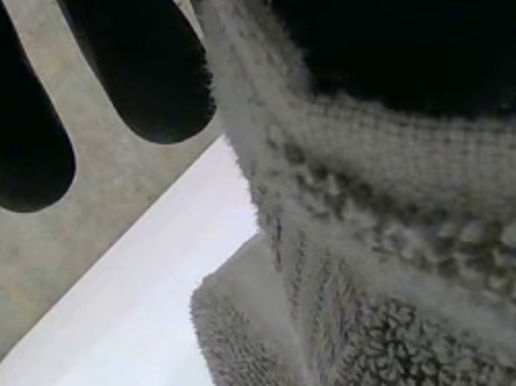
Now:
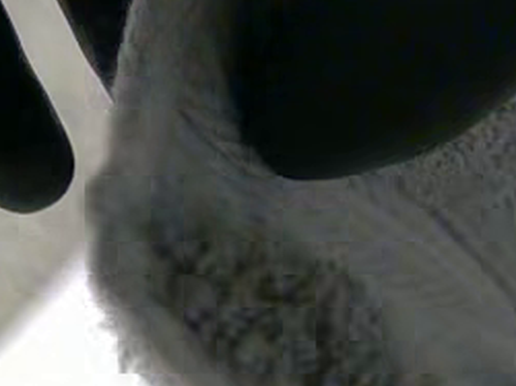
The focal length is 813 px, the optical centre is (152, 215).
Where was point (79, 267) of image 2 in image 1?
[199, 170]
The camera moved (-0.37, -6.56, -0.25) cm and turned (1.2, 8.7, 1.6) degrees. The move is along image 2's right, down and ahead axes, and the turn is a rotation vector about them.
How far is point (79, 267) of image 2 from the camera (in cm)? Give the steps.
Same point in image 1: (199, 170)
Lens distortion: small
Without the rotation = (199, 170) rotated by (-1.2, -8.7, -1.6) degrees = (74, 187)
Shift in y = 187 - 267 = -80 px
Pixels from centre = 187 - 215 = -28 px
Depth = (focal length * move down - pixels from centre * move ahead) / shift = (813 * (-6.56) - (-28) * (-0.25)) / (-80) = (-5333.28 - 7) / (-80) = -5340.28 / (-80) = 66.8 cm
